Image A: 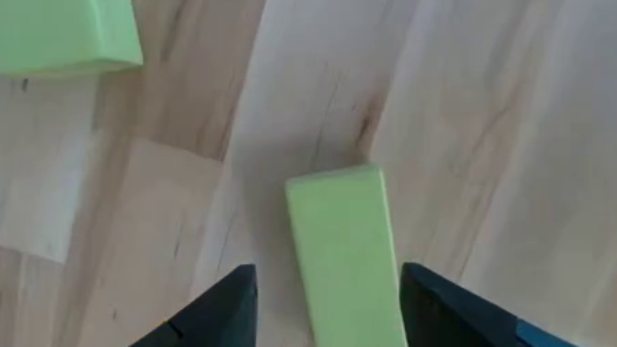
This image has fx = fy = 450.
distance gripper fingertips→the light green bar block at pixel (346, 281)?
About 31mm
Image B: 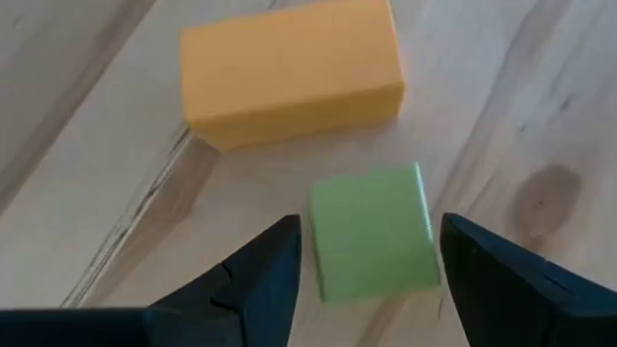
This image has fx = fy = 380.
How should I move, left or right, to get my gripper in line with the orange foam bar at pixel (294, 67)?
Left
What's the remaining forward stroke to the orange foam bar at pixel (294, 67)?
About 11mm
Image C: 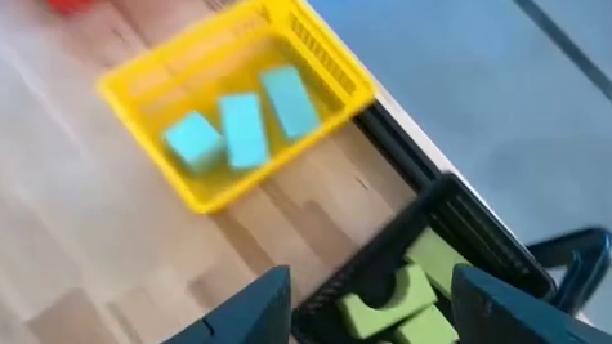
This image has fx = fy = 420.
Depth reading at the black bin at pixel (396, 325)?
About 294mm
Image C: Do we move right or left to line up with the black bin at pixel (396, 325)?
Right
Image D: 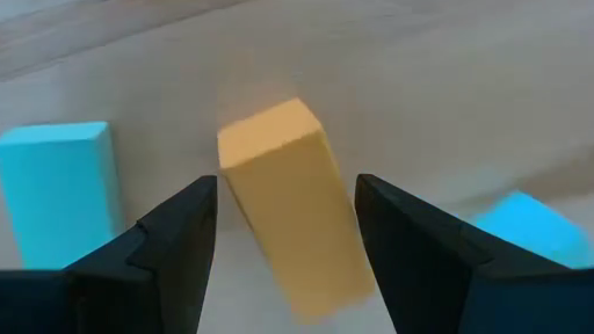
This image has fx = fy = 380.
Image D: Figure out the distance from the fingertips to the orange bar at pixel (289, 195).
About 9mm
